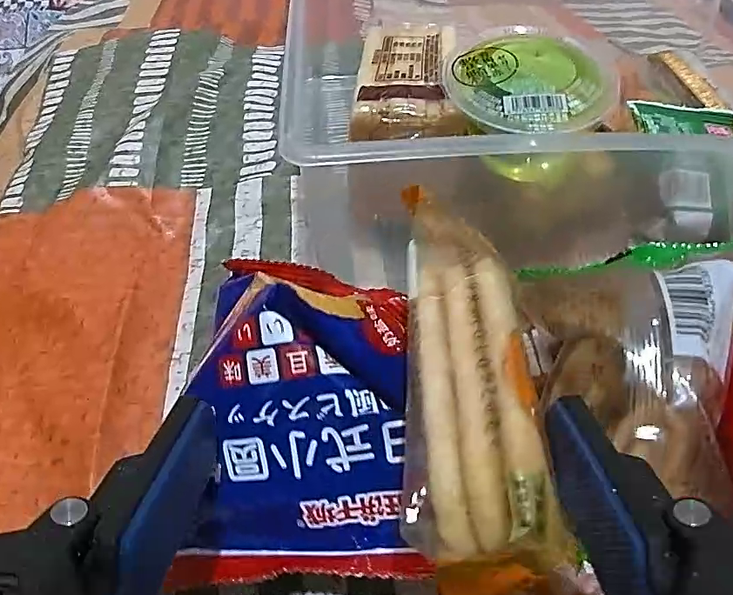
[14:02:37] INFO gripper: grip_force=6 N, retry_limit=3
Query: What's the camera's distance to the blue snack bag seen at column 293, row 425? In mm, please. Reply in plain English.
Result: From where the picture was taken, the blue snack bag seen at column 293, row 425 is about 113mm away.
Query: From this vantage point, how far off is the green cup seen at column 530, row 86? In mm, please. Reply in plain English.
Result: The green cup seen at column 530, row 86 lies at roughly 149mm from the camera.
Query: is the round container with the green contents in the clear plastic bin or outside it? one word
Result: in
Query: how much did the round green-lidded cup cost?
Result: can't tell from the photo
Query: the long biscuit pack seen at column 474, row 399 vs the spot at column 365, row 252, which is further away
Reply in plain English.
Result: Between the long biscuit pack seen at column 474, row 399 and the spot at column 365, row 252, the more distant from the lens is the spot at column 365, row 252.
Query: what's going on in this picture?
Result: a gripper is reaching over packaged snacks on a patterned cloth, with a clear plastic bin holding more food behind them.
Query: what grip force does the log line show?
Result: the log shows a grip force of 6 N.
